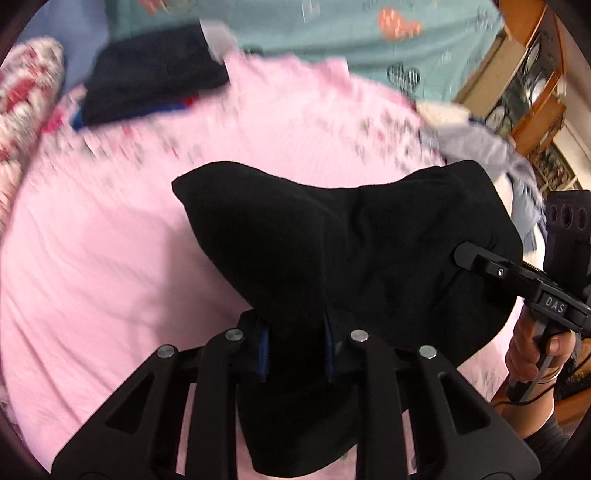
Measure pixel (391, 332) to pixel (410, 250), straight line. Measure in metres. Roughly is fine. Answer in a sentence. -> The Euclidean distance from pixel (391, 332) to pixel (410, 250) measures 0.06 m.
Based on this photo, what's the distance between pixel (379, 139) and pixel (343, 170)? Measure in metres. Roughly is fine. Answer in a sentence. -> In the real scene, pixel (379, 139) and pixel (343, 170) are separated by 0.16 m, point to point.
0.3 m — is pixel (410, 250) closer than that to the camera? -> yep
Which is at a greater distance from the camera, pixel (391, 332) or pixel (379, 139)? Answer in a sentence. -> Between pixel (391, 332) and pixel (379, 139), the one lying at greater depth is pixel (379, 139).
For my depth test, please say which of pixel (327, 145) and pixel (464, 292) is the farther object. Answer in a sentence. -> When pixel (327, 145) and pixel (464, 292) are compared by camera distance, the farther is pixel (327, 145).
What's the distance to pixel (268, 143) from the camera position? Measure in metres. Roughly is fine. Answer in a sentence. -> The camera sees pixel (268, 143) at a depth of 0.30 m.
